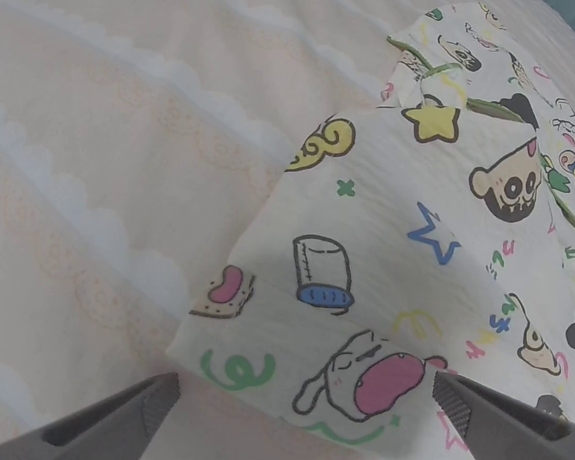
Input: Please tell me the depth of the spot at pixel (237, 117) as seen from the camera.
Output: Approx. 12.1cm.
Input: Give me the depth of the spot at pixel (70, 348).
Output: Approx. 7.9cm.
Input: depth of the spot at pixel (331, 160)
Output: Approx. 10.7cm.
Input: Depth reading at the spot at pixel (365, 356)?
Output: Approx. 8.8cm.
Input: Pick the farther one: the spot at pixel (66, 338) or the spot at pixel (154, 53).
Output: The spot at pixel (154, 53).
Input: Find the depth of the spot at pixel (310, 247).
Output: Approx. 9.8cm.
